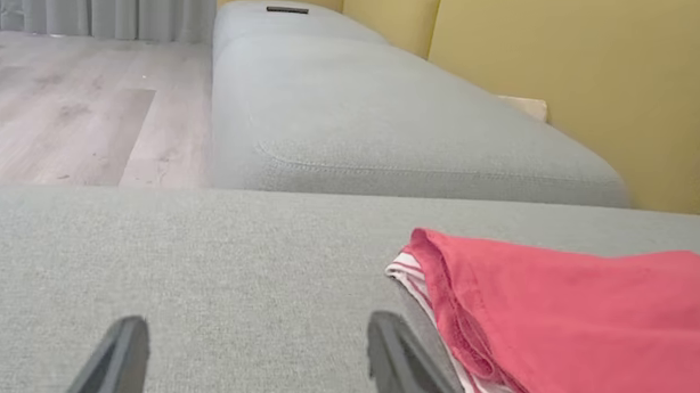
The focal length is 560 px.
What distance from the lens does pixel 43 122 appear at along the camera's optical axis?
70.36 inches

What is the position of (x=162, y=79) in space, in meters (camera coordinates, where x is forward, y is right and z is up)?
(2.643, -0.894, 0.563)

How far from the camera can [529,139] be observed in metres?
0.887

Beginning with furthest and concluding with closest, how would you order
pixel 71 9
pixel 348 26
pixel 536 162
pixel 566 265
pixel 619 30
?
pixel 71 9, pixel 348 26, pixel 619 30, pixel 536 162, pixel 566 265

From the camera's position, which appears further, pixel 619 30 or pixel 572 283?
pixel 619 30

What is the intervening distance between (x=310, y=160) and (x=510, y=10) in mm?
824

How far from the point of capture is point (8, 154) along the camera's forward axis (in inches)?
58.67

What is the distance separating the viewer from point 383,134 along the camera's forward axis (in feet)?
2.635

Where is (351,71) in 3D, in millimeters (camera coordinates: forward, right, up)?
(1140, -3, 239)

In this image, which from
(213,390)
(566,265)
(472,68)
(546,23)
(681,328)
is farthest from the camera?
(472,68)

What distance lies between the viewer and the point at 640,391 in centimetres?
25.8

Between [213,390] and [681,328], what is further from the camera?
[681,328]

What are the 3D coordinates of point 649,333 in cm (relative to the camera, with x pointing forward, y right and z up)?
(29.4, 14.7, -6.9)

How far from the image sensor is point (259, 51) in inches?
52.18

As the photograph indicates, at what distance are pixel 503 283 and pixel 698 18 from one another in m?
0.713

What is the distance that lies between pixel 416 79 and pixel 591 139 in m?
0.338

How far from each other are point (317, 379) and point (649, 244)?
0.344 meters

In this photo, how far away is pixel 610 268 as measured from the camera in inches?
13.69

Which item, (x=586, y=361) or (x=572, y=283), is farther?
(x=572, y=283)

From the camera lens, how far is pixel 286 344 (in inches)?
11.22

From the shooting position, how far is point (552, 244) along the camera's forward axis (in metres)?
0.456

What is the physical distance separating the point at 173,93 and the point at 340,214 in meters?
2.103
